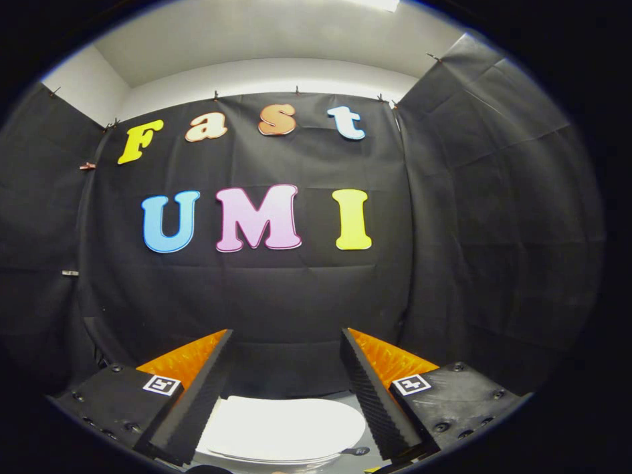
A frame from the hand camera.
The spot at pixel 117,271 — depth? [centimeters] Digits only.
74.0
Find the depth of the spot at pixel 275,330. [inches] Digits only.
33.0
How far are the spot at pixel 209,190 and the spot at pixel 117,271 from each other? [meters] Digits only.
0.681
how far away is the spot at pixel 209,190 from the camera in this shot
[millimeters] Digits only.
911
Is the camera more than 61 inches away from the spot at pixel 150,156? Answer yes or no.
no
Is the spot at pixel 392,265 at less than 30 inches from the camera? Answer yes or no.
no
